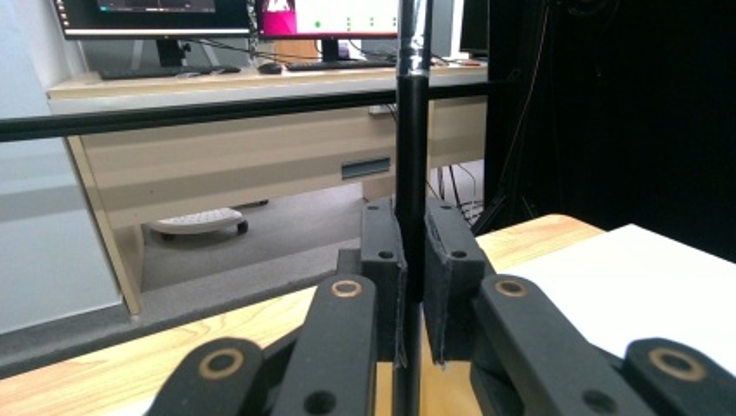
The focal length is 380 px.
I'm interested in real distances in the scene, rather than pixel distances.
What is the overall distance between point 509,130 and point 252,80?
89.0cm

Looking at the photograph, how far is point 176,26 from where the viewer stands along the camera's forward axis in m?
1.375

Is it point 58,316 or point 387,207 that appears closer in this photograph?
point 387,207

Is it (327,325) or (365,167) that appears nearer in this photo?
(327,325)

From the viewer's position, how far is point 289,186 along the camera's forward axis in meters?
1.402

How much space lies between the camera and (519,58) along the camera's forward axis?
1.228 meters

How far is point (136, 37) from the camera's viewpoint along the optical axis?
4.405ft

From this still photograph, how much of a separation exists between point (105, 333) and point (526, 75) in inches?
62.85

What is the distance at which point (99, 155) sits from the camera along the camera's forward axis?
1.084 m

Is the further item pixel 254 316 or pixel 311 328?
pixel 254 316

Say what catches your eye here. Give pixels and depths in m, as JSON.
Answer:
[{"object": "thin black rod", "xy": [412, 130], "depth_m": 0.092}]

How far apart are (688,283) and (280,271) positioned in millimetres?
1361

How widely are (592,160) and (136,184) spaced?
1541 millimetres

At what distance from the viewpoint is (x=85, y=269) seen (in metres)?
1.157

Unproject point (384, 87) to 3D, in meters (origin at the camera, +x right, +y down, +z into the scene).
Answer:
(0.050, -0.383, 1.197)

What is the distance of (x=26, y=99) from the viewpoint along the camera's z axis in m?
0.939

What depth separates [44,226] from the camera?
1058mm

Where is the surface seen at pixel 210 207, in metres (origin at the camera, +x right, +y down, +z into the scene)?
(-0.546, -0.003, 1.300)
